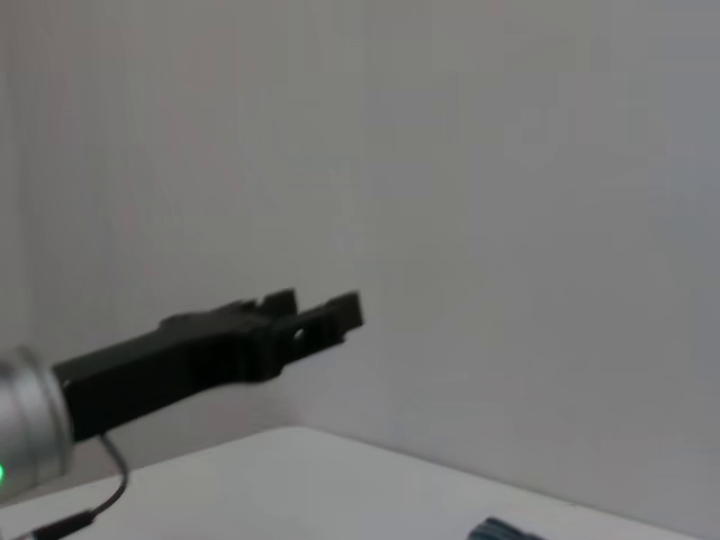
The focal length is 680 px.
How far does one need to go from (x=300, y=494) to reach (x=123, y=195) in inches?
25.93

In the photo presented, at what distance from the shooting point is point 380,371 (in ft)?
2.28

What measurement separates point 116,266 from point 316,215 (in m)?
0.51

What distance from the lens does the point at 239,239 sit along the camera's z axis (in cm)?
85.6

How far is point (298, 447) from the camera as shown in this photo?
72.4 cm

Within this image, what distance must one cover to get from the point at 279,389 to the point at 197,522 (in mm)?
275

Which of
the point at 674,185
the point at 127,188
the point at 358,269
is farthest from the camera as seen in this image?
the point at 127,188

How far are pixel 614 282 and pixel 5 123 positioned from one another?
1170mm

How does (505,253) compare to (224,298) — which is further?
(224,298)

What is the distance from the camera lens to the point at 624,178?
0.50 meters

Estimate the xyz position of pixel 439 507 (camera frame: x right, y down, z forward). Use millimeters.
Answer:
(58, 191, 552)

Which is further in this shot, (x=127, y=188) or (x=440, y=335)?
(x=127, y=188)

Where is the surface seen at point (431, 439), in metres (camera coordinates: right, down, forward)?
(0.061, 0.160, 0.651)

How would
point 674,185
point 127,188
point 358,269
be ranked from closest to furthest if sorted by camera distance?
1. point 674,185
2. point 358,269
3. point 127,188

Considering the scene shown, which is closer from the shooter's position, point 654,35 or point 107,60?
point 654,35

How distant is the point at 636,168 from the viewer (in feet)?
1.61

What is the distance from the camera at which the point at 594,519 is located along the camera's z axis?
50.9 cm

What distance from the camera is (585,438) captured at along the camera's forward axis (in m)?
0.52

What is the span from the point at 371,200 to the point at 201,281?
0.34m

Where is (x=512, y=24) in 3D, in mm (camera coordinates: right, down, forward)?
(118, -202, 559)

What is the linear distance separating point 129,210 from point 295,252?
0.41 m

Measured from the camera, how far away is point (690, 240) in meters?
0.46

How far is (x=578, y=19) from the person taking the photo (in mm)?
518
